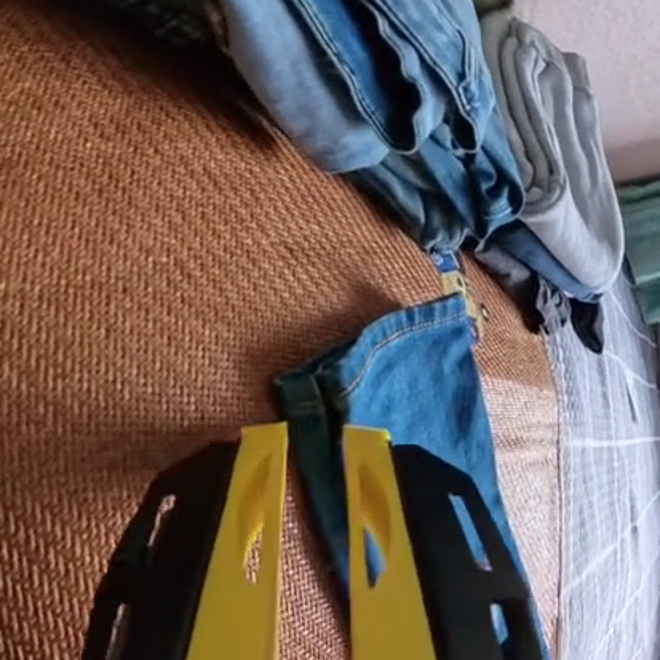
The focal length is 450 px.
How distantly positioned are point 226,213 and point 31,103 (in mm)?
218

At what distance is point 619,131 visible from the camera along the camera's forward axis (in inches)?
113.87

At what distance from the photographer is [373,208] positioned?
66.6cm

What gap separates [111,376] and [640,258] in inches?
158.99

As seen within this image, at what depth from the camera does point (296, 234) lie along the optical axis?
521mm

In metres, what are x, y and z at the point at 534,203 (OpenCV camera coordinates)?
(0.359, -0.236, 0.753)

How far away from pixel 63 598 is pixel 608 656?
207.7 cm

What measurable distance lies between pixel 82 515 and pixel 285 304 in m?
0.289

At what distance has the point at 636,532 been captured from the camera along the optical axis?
6.185 feet

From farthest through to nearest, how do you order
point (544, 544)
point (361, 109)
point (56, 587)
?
point (544, 544) > point (361, 109) > point (56, 587)

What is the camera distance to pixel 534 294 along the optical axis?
98.6 centimetres

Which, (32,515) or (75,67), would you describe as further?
(75,67)

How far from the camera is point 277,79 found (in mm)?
383

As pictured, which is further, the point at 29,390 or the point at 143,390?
the point at 143,390

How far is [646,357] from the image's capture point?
3.087m

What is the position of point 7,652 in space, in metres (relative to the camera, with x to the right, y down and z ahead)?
(-0.232, 0.213, 0.208)

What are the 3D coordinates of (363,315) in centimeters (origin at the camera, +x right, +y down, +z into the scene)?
(4.3, -1.9, 57.7)

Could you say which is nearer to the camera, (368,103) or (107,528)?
(107,528)

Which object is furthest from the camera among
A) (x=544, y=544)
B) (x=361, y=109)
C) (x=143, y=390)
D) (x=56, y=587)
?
(x=544, y=544)

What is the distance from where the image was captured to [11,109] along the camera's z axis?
0.315 meters

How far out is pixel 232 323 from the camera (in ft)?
1.387

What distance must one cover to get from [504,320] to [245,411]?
2.339 feet

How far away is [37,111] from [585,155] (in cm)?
110.0
